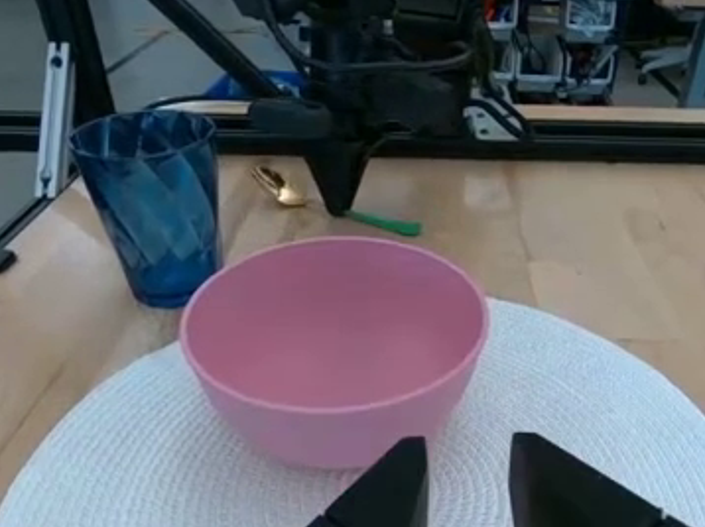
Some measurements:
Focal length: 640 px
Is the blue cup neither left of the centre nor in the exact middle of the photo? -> no
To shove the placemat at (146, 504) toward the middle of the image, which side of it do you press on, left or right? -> left
